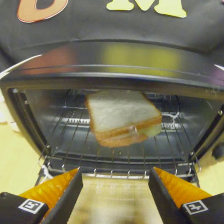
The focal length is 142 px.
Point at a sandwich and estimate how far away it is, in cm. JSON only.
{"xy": [123, 117], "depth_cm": 20.5}
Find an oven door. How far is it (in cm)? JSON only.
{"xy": [110, 206], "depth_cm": 18.6}
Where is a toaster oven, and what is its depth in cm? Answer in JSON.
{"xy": [132, 85], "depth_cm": 11.4}
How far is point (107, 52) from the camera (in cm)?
18.0
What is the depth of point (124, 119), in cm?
20.2
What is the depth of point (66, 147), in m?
0.24
